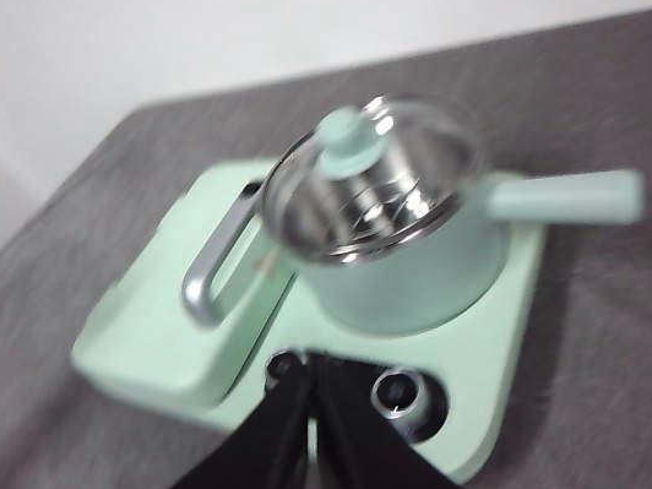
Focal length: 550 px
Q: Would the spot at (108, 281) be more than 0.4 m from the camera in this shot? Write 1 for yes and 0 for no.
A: 1
